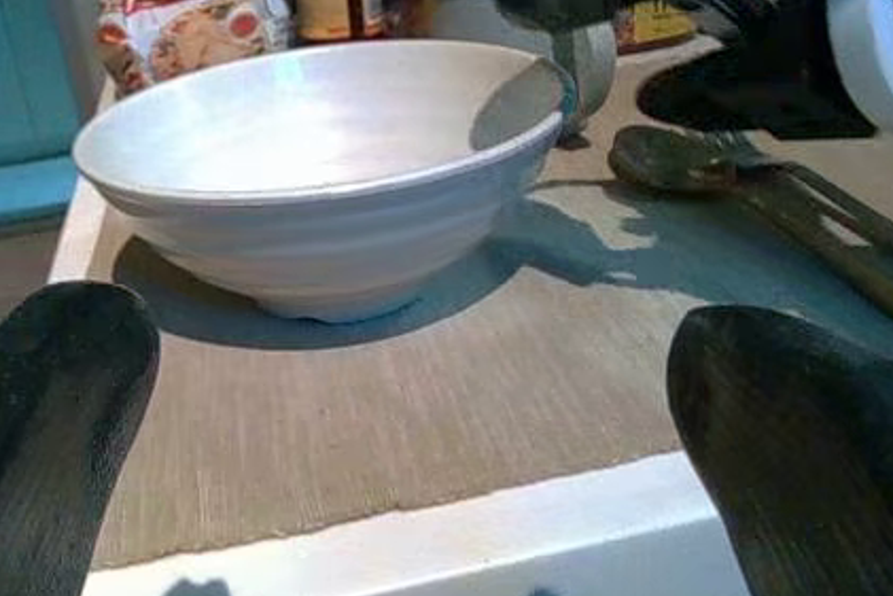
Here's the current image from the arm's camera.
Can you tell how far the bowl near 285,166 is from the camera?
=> 346 millimeters
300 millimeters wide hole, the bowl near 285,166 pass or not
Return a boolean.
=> true
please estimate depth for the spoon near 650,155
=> 358 millimeters
